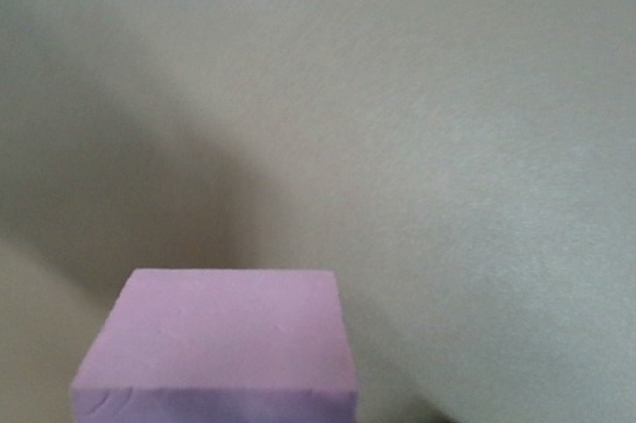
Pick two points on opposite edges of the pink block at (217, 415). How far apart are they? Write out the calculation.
Real size ≈ 6.1 cm
Endpoints: (75, 415), (354, 415)
Apparent size = 354 − 75 = 279 px
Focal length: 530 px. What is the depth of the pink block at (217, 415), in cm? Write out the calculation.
Depth = focal length × real size ÷ apparent size = 530 × 6.1 ÷ 279 = 11.6 cm
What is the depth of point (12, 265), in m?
0.230
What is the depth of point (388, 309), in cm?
22.9
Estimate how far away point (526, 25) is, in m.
0.190
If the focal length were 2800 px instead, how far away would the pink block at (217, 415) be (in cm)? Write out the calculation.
Depth = focal length × real size ÷ apparent size = 2800 × 6.1 ÷ 279 = 61.2 cm
